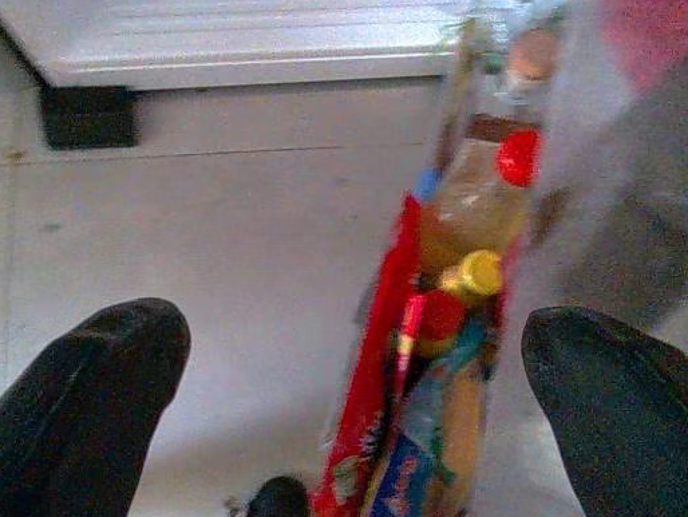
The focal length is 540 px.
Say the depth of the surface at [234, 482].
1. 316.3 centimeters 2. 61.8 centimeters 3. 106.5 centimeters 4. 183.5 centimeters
2

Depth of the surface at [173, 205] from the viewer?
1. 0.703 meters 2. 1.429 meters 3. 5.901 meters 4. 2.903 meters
1

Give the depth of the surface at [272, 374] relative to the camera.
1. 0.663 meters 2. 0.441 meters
1

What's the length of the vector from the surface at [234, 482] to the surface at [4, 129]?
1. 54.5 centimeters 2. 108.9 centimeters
1

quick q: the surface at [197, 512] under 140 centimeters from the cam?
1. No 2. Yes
2

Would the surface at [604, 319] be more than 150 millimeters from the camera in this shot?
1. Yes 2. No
2

